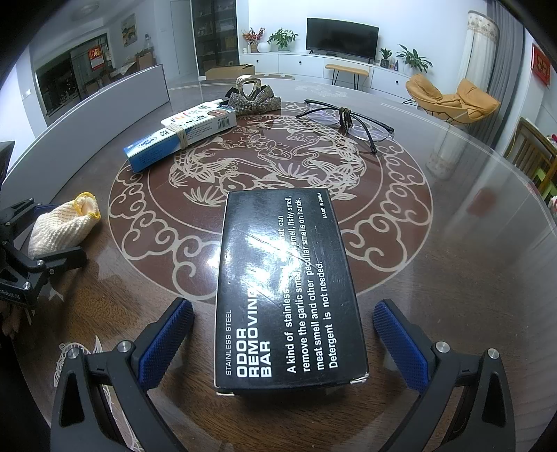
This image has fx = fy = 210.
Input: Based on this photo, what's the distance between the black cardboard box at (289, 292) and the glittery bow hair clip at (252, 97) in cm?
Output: About 28 cm apart.
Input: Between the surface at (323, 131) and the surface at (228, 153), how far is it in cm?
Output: About 12 cm, straight-line.
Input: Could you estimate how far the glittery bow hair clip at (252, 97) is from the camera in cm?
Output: About 26 cm.
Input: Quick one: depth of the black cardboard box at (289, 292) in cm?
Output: About 10 cm from the camera.
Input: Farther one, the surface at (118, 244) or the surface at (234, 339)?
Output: My answer is the surface at (118, 244).
